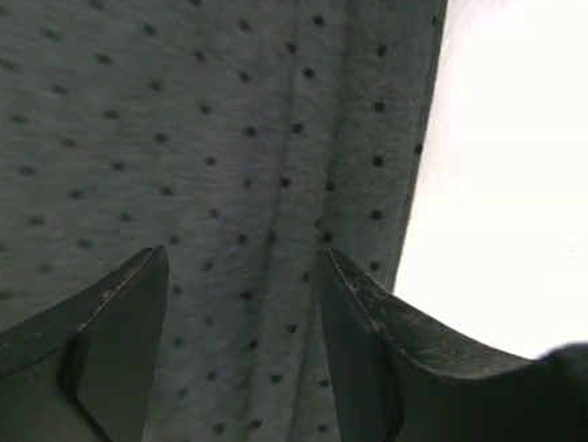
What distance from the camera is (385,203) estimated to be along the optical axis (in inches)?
8.26

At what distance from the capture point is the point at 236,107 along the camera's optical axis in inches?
7.78

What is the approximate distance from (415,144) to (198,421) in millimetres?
144

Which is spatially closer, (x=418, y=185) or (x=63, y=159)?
(x=63, y=159)

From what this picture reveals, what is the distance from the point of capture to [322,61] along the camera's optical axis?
20.0cm

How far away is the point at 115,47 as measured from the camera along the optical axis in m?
0.185

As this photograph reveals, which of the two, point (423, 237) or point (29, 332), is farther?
point (423, 237)

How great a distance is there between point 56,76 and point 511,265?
201 mm

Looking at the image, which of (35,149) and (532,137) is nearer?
(35,149)

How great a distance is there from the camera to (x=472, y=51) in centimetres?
21.4

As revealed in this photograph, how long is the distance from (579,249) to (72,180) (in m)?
0.212

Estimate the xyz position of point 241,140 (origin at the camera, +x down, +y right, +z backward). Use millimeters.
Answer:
(-31, -21, -201)

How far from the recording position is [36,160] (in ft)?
0.616

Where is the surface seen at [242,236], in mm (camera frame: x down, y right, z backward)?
(6, -21, -210)

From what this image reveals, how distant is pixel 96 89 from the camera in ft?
0.615

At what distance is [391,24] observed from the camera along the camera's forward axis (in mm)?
198

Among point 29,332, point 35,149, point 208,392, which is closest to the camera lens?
point 29,332

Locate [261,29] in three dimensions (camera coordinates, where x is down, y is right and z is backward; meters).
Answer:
(-0.072, -0.012, -0.194)

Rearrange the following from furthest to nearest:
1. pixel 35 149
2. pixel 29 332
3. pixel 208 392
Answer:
pixel 208 392
pixel 35 149
pixel 29 332

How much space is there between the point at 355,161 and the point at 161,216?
0.079 m

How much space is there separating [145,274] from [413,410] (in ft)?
0.261

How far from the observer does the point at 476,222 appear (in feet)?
0.749

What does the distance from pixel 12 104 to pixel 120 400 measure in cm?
13.2
